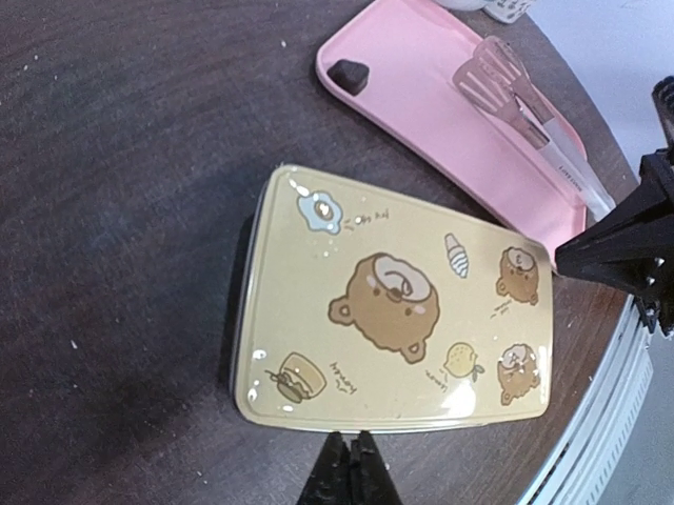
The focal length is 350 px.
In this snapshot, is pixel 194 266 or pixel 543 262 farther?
pixel 543 262

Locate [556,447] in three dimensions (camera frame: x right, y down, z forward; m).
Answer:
(0.190, 0.167, 0.252)

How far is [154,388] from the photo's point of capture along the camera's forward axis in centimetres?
15.6

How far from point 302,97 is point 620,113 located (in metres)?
0.597

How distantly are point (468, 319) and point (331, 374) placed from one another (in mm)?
81

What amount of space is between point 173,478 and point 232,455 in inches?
1.40

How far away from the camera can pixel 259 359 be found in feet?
0.439

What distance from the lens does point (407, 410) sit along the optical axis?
0.152 m

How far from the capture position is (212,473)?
15.6 centimetres

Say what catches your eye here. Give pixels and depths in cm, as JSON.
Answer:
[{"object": "pink tray", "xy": [442, 117], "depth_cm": 28.1}, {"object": "pink spatula", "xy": [506, 89], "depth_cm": 28.1}]

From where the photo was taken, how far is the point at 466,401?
0.166 m

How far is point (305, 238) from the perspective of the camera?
0.154m

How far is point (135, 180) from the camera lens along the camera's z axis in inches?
6.92

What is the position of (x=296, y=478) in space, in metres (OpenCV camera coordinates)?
(-0.028, 0.120, 0.172)

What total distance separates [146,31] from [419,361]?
288mm

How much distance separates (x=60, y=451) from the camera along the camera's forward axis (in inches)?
4.95

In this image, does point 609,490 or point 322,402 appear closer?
point 322,402
